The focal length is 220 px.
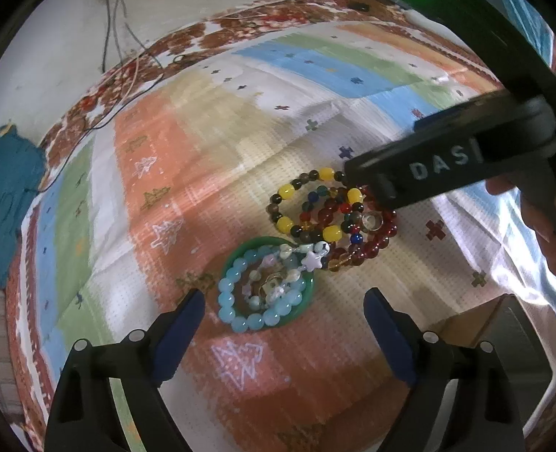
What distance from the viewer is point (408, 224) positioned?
16.7 cm

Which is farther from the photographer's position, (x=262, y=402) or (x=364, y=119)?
(x=364, y=119)

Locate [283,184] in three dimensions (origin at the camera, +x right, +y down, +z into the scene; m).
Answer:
(0.006, -0.039, 0.206)

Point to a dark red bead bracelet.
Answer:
[374,232]

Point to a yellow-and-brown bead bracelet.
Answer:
(302, 207)

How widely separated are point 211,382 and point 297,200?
0.17 m

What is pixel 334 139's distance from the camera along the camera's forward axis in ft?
0.72

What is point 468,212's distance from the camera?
0.514 ft

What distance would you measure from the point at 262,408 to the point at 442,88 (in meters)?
0.51

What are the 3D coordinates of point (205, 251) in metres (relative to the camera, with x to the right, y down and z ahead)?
(-0.063, 0.022, 0.187)

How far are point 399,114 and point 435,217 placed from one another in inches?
5.94

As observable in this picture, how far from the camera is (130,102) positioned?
0.39 metres

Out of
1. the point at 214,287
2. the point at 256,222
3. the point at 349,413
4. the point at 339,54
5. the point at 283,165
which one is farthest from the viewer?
the point at 339,54

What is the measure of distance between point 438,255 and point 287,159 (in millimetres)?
167

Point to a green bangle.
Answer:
(306, 294)

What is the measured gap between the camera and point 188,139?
0.871 ft

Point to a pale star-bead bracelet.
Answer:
(311, 263)

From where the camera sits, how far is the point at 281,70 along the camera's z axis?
323 mm

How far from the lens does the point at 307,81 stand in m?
0.29

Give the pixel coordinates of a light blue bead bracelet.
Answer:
(237, 308)

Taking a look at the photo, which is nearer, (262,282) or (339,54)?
(262,282)

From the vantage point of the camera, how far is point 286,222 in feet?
0.60
